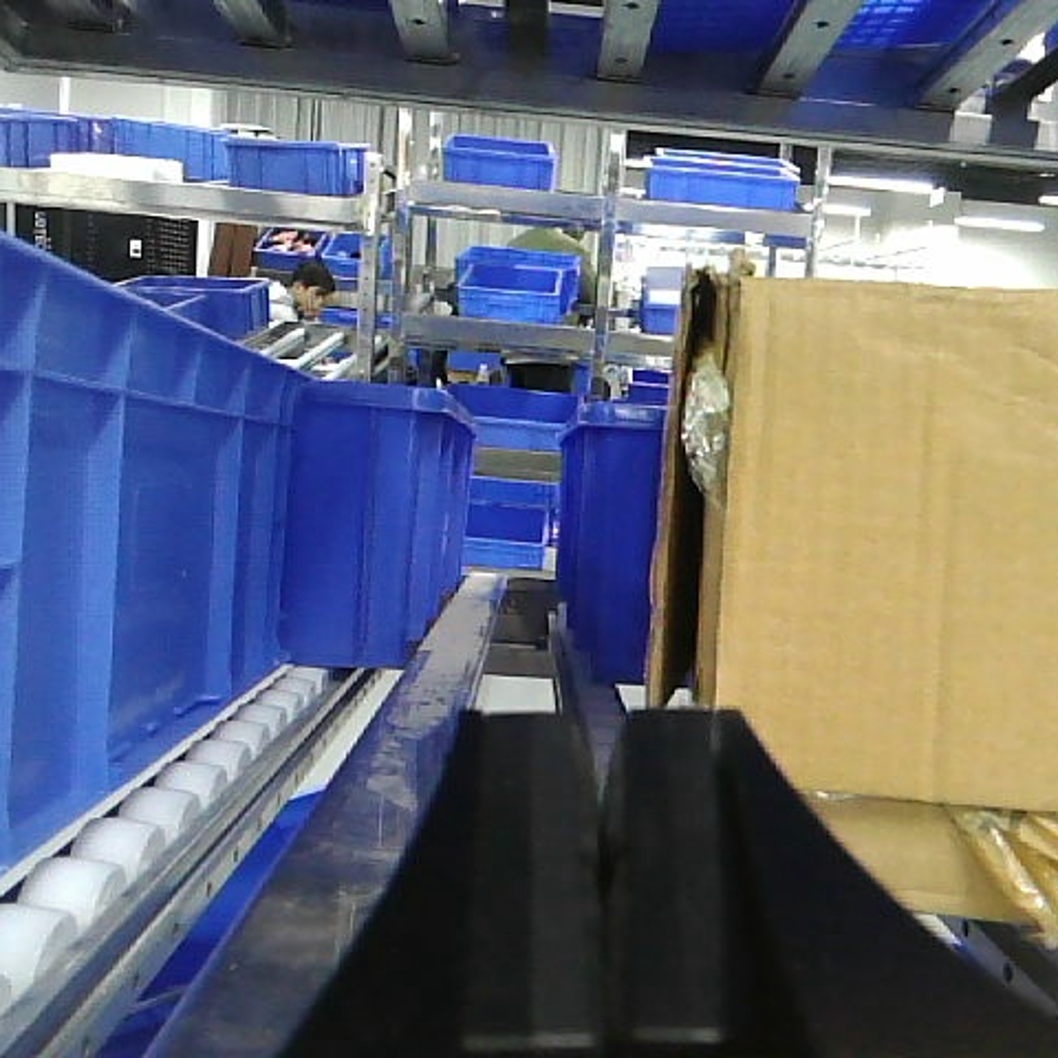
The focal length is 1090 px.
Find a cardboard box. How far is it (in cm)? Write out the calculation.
Pixel: (995, 554)
Edge pixels: (971, 914), (998, 291)
Apparent size = sqrt((998 - 971)**2 + (914 - 291)**2) = 624 px
Actual size ~ 19.8 cm
Distance = focal length * actual size / apparent size = 1090 * 19.8 / 624 = 34.6 cm
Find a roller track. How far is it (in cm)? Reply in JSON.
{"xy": [93, 862], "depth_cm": 33.8}
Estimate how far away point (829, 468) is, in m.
0.345
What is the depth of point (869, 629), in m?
0.344
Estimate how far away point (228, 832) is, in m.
0.461
